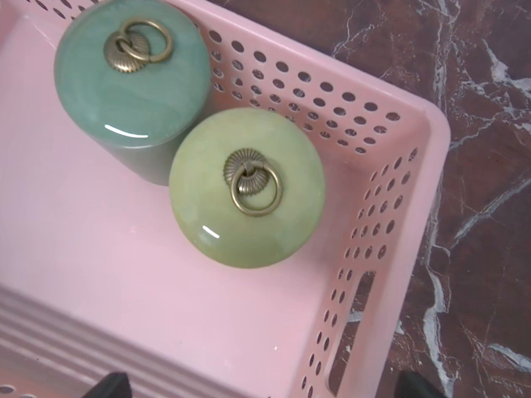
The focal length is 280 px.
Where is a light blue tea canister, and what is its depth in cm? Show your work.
Position in the image: (130, 62)
Endpoints: (60, 42), (200, 114)
Size in pixels = sqrt((200 - 60)^2 + (114 - 42)^2) = 157 px
Actual size: about 7.8 cm
Distance = focal length * actual size / size in pixels = 280 * 7.8 / 157 = 13.9 cm
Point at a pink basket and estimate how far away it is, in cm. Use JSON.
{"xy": [38, 278], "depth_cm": 21.0}
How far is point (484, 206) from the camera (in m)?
0.246
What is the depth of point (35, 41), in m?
0.231
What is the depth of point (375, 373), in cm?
14.0
